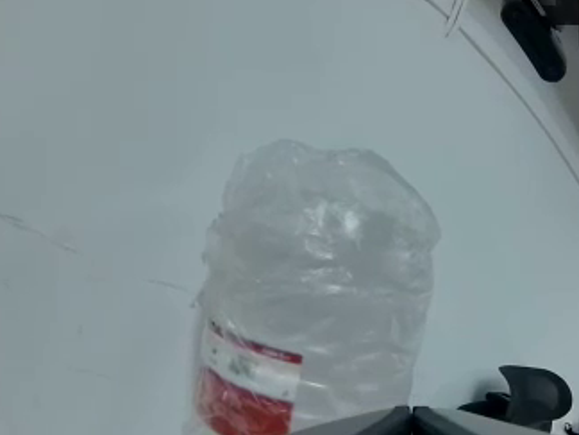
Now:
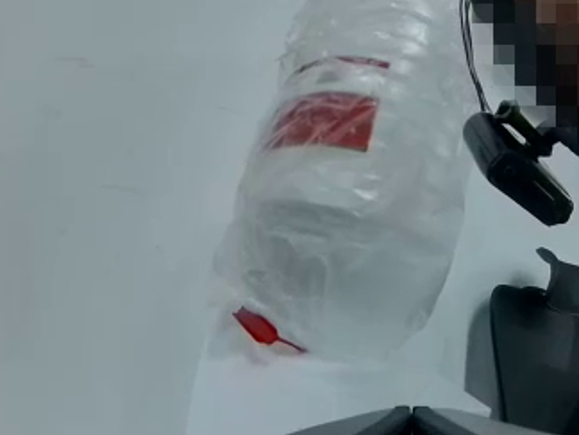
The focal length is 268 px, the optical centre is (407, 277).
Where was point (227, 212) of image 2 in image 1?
[179, 388]
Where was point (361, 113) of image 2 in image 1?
[274, 414]
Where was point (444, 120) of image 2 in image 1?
[367, 392]
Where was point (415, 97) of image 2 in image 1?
[331, 384]
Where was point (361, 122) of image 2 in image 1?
[275, 424]
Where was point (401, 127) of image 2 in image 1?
[317, 420]
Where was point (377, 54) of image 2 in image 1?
[286, 338]
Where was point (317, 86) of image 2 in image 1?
[228, 369]
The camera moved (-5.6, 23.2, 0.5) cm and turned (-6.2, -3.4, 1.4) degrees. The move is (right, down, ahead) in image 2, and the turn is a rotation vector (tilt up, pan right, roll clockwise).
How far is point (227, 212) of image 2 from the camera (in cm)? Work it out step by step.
Same point in image 1: (179, 388)
Lens distortion: too large to triangulate
Depth by eye ≈ 34.4 cm
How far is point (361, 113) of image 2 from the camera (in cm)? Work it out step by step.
Same point in image 1: (274, 414)
Lens distortion: too large to triangulate
Depth by eye ≈ 20.6 cm
